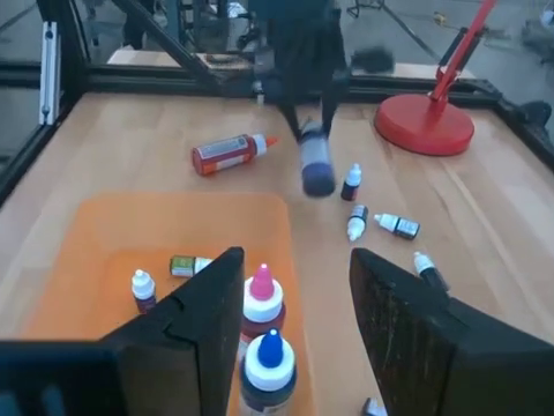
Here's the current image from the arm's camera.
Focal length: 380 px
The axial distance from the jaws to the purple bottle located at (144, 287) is 16.9 centimetres.
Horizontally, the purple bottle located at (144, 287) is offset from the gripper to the left.
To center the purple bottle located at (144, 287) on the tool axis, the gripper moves 11.1 centimetres to the left and 11.3 centimetres down.
